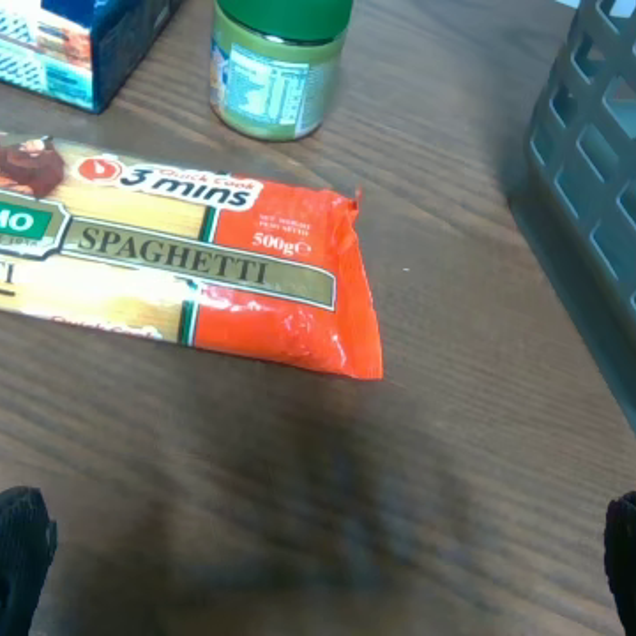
[request] How distant is the green-lidded jar located at 278,36 from the gripper fingertips?
1. 172.7 centimetres 2. 88.8 centimetres 3. 23.4 centimetres 4. 45.6 centimetres
[reply] 3
